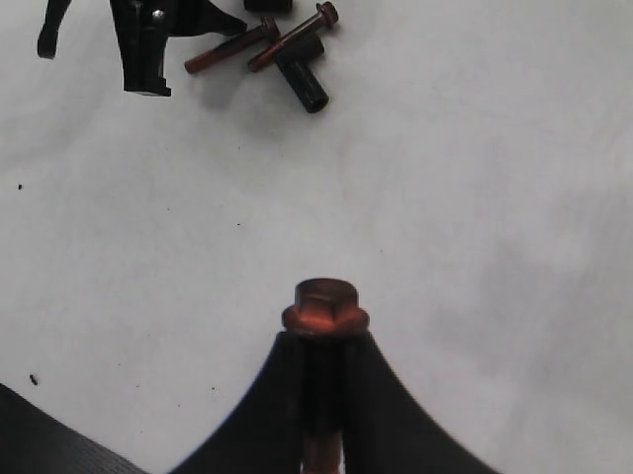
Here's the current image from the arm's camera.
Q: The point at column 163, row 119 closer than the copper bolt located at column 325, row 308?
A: no
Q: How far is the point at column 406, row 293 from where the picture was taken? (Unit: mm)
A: About 314 mm.
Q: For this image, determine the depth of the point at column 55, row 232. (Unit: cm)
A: The camera is 34.7 cm from the point at column 55, row 232.
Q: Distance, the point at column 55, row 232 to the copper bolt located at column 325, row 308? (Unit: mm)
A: Somewhere around 306 mm.
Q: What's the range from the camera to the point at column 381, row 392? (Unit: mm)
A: 87 mm.
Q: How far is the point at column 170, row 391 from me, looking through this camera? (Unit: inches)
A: Approximately 12.3 in.
